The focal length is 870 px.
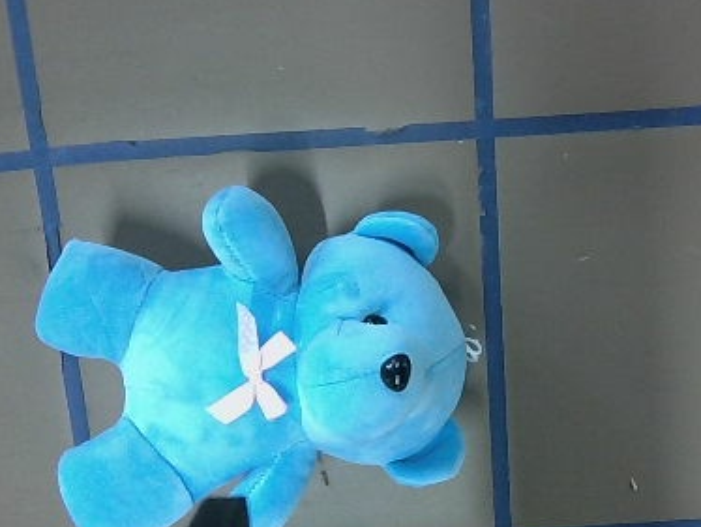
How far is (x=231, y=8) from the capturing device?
0.469m

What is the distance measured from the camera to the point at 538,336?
1.540 ft

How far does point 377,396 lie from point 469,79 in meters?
0.176

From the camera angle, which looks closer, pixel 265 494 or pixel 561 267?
pixel 265 494

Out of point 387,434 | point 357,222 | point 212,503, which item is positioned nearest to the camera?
point 212,503

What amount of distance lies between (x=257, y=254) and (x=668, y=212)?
0.219 metres

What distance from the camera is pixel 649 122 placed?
1.483 feet

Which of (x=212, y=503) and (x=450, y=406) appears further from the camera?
(x=450, y=406)

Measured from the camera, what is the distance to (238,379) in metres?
0.429

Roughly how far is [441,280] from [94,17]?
8.99 inches

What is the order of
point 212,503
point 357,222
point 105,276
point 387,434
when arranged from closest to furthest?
point 212,503, point 387,434, point 105,276, point 357,222

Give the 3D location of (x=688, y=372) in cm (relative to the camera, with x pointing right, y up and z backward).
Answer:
(18.7, -6.0, -46.3)

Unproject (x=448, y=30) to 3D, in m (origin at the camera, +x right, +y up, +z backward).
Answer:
(0.052, 0.122, -0.459)

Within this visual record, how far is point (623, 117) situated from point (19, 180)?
32.6cm

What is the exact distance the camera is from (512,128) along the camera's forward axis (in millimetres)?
460

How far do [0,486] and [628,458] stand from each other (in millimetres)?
356

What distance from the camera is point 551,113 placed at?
1.500ft

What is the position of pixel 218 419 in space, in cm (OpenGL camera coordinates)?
(-6.4, -7.6, -43.0)

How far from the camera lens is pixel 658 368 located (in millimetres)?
465

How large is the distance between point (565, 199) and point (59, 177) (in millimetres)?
272

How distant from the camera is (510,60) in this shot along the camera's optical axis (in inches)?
17.98

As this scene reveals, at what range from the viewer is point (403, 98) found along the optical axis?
46.4 cm
